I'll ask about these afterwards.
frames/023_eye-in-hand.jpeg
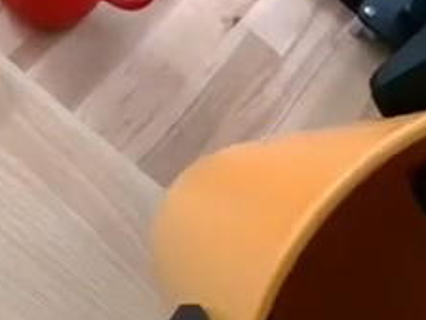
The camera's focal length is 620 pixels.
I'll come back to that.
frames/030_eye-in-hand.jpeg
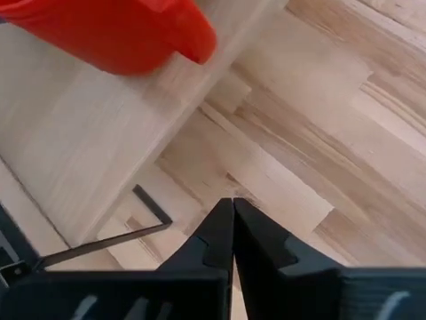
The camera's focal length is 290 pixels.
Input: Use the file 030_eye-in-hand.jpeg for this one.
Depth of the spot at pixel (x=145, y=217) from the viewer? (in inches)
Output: around 13.6 inches
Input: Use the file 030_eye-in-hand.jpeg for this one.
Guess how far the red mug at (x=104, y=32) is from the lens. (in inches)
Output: around 5.1 inches
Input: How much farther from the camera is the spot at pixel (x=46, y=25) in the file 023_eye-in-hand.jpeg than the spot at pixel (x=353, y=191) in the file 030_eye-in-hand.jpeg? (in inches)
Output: 7.1 inches
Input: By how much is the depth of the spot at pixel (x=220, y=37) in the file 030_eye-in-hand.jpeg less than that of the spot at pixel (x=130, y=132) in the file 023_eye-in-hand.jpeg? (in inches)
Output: 11.0 inches
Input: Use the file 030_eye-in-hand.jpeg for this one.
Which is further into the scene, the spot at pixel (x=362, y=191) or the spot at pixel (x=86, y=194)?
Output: the spot at pixel (x=362, y=191)
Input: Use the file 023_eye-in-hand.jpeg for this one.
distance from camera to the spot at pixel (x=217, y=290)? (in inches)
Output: around 3.8 inches
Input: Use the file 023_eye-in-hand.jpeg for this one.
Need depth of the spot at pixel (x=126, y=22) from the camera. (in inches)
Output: around 19.5 inches
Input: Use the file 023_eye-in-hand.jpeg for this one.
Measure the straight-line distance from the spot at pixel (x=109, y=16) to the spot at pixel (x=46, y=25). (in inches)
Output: around 2.1 inches
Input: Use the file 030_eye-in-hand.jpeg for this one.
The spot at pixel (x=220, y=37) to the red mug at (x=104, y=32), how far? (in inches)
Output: around 3.0 inches
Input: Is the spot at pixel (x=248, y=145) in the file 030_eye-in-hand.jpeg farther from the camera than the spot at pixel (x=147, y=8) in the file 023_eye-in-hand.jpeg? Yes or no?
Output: no
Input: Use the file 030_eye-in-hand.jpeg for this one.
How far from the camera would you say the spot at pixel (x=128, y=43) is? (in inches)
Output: around 5.6 inches
